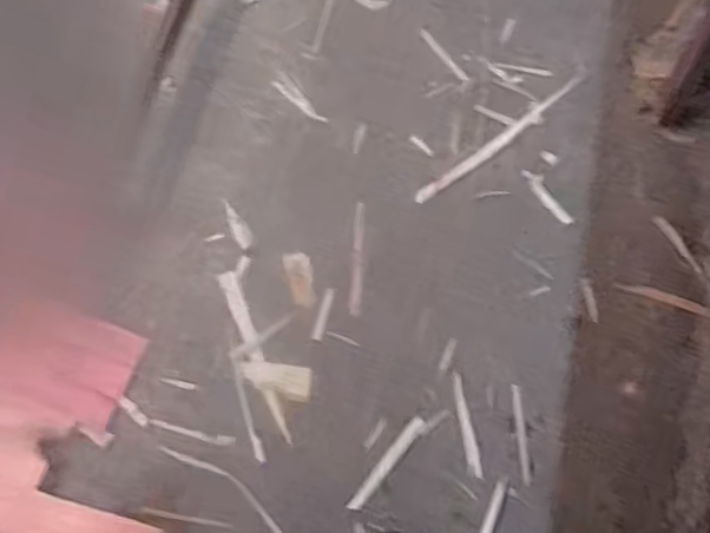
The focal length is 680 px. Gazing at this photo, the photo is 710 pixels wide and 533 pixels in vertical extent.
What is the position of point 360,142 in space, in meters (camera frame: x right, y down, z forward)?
(0.014, -0.323, 1.777)

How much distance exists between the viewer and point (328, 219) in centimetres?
171.1

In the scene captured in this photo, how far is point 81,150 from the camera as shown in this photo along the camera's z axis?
5.543 feet

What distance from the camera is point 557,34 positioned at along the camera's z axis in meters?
2.042

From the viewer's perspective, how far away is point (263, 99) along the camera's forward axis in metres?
1.866

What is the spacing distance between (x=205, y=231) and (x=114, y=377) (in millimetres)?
407

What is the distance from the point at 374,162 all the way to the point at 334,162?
0.105 m

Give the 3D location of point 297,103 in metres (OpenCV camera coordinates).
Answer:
(-0.154, -0.440, 1.841)

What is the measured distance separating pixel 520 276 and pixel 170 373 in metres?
0.867

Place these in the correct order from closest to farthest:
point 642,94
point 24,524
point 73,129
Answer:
point 24,524
point 73,129
point 642,94

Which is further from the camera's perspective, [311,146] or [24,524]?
[311,146]

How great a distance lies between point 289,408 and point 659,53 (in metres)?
1.356

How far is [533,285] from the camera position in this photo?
5.409 feet

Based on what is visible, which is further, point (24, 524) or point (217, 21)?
point (217, 21)

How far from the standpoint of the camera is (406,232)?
1.682 meters

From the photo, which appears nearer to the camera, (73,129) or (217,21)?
(73,129)

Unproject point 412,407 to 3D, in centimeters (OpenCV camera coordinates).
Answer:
(12.8, 31.6, 153.2)

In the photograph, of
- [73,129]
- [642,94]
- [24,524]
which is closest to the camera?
[24,524]

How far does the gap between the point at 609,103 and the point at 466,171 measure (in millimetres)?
539

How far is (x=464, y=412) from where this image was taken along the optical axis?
154.7 centimetres

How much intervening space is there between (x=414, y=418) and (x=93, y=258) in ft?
2.766

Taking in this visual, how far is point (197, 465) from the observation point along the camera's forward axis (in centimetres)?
154.9

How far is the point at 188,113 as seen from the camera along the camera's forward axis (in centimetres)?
180.9
